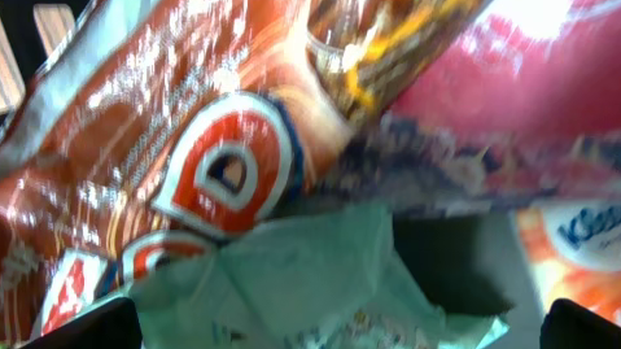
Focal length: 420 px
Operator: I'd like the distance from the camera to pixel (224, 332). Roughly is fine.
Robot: approx. 4 inches
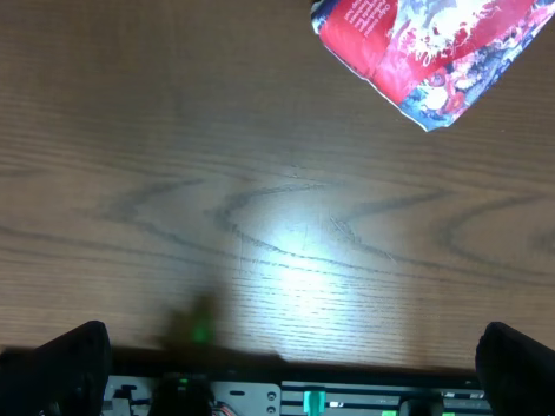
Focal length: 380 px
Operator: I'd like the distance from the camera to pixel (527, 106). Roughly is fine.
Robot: approx. 12 inches
